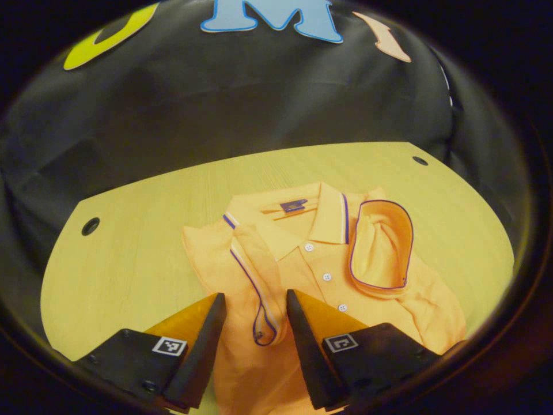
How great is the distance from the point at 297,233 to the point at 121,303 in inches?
9.88

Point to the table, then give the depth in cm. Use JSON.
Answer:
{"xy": [137, 248], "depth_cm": 21.1}

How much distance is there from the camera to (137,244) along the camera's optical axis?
0.712 feet

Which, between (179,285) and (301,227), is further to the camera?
(301,227)

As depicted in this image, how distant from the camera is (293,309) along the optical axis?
11.7 centimetres

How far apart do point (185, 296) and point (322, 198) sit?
23.4 cm

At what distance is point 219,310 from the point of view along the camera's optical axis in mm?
115

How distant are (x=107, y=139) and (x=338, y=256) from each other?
1.687 ft

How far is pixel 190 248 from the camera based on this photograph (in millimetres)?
190

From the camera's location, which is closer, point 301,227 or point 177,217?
point 301,227

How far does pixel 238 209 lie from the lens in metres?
0.251

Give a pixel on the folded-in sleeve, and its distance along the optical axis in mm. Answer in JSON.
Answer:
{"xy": [253, 276], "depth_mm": 174}

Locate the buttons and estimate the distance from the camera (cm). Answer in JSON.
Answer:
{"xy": [326, 276], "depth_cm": 17.4}

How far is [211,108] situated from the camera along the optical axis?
330 mm

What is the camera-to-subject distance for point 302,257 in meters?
0.196

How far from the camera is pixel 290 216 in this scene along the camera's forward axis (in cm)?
24.8

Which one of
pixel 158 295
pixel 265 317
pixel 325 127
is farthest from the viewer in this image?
pixel 325 127

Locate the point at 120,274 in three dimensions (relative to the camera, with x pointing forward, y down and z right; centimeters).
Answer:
(16.9, 10.6, -21.1)

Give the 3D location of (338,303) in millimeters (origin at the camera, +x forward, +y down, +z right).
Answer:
(150, 104, 64)

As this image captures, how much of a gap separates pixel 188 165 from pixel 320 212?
0.332 metres
